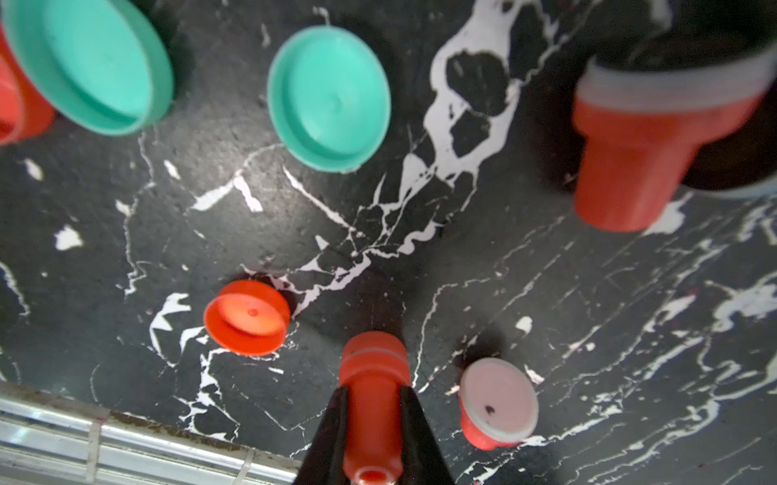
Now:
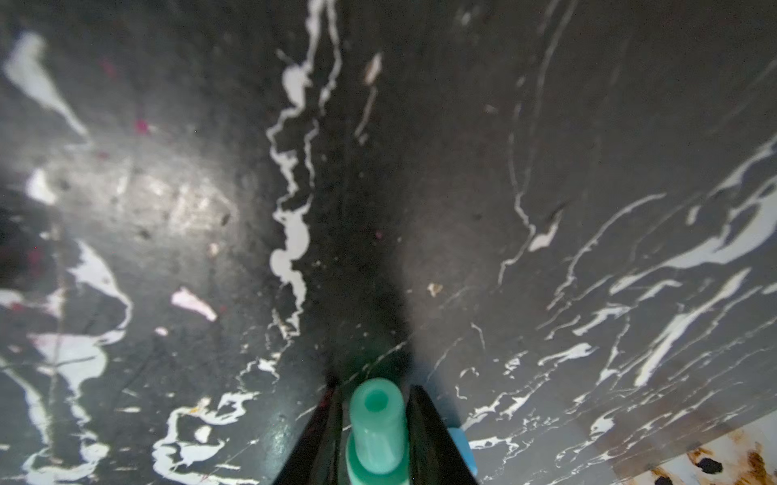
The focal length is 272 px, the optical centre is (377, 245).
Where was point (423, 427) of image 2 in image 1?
on the gripper
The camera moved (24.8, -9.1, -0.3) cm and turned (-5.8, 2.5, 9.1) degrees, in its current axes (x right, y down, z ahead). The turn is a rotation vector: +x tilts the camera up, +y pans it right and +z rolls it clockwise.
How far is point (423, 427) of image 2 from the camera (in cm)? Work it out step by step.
In image 1: it moves with the camera, so can't triangulate
Estimated depth ≈ 7.6 cm
